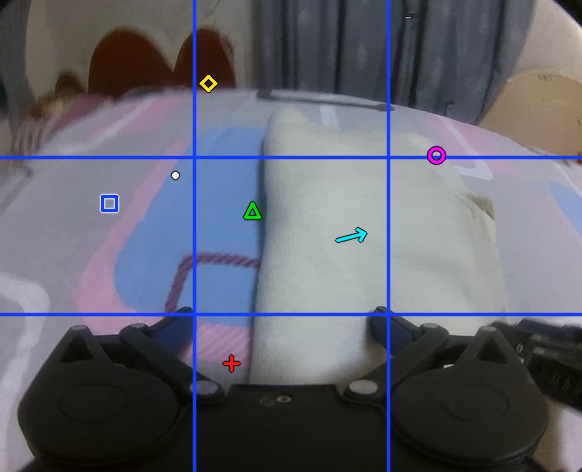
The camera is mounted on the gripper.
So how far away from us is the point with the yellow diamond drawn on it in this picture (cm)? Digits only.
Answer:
115.4
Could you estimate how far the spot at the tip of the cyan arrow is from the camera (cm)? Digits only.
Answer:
15.3
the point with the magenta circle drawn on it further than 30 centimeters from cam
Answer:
nope
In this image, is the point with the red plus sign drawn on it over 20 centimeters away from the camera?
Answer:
nope
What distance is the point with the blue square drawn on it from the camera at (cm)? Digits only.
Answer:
21.6
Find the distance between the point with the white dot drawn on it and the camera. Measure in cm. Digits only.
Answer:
24.8
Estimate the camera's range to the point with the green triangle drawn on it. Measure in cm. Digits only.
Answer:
21.6
